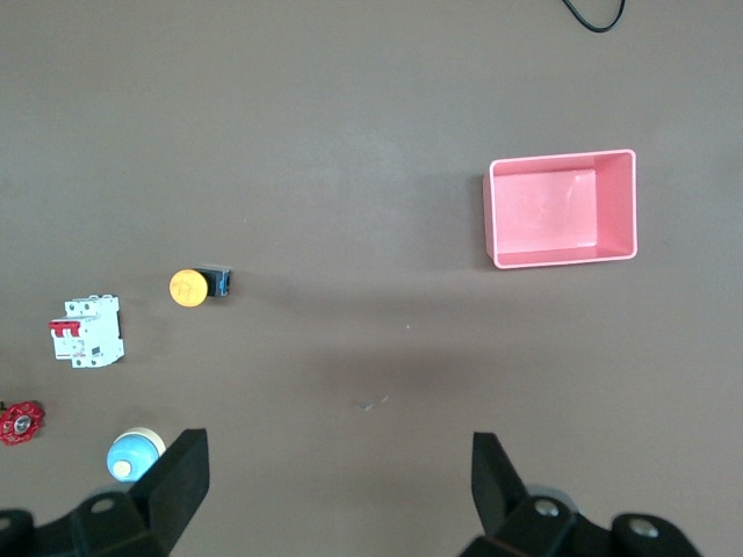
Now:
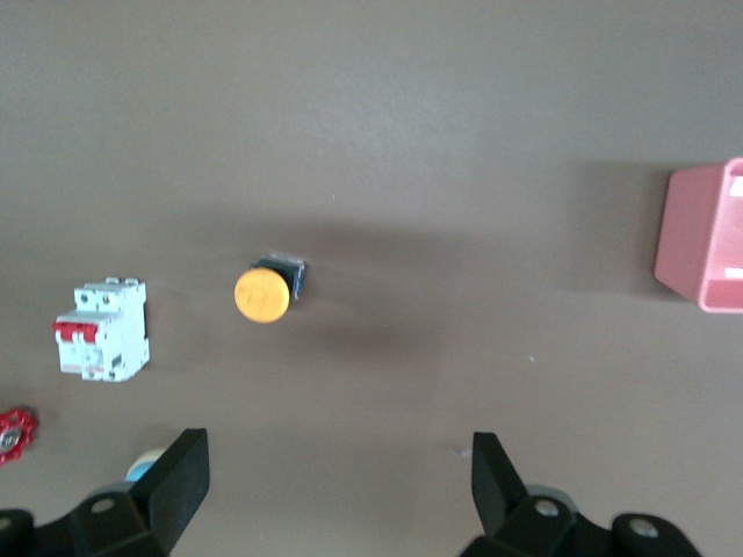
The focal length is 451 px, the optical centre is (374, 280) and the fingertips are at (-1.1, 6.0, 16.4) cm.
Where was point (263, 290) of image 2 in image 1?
[188, 283]
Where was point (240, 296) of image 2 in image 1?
[174, 289]
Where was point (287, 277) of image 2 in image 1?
[208, 275]
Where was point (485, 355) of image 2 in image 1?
[372, 327]
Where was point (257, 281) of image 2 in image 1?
[183, 277]
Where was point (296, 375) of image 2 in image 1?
[232, 355]
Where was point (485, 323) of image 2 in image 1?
[368, 302]
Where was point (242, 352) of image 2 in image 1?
[191, 341]
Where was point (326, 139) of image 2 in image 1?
[235, 181]
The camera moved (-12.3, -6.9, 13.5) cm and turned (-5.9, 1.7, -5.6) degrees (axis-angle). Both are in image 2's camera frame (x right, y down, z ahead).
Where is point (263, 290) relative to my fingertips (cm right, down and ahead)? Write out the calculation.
Same point in image 1: (188, 283)
Lens distortion: small
Corrected for the turn = (188, 283) rotated by (5.9, -1.7, 5.6) degrees = (174, 217)
Disparity in x = 174 - 263 = -89 px
Pixels from centre = 174 - 374 = -200 px
Depth = (focal length * move right - pixels from centre * move ahead) / disparity = (451 * (-12.3) - (-200) * 13.5) / (-89) = (-5547.3 - (-2700)) / (-89) = -2847.3 / (-89) = 32.0 cm
Right of the camera = (x - centre x) * depth / focal length = (263 - 374) * 32.0 / 451 = -7.9 cm
Down from the camera = (y - centre y) * depth / focal length = (290 - 280) * 32.0 / 451 = 0.7 cm
From the fingertips = (right, down, depth) - fingertips = (-7.9, 0.7, 32.0) - (-1.1, 6.0, 16.4) = (-6.8, -5.3, 15.6) cm
Between the fingers? no
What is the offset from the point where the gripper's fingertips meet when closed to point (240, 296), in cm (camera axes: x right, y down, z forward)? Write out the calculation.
Same point in image 1: (174, 289)
Lens distortion: small
Corrected for the turn = (174, 289) rotated by (5.9, -1.7, 5.6) degrees = (159, 222)
Disparity in x = 159 - 240 = -81 px
Pixels from centre = 159 - 374 = -215 px
Depth = (focal length * move right - pixels from centre * move ahead) / disparity = (451 * (-12.3) - (-215) * 13.5) / (-81) = (-5547.3 - (-2902.5)) / (-81) = -2644.8 / (-81) = 32.7 cm
Right of the camera = (x - centre x) * depth / focal length = (240 - 374) * 32.7 / 451 = -9.7 cm
Down from the camera = (y - centre y) * depth / focal length = (296 - 280) * 32.7 / 451 = 1.2 cm
From the fingertips = (right, down, depth) - fingertips = (-9.7, 1.2, 32.7) - (-1.1, 6.0, 16.4) = (-8.6, -4.8, 16.3) cm
Between the fingers? no
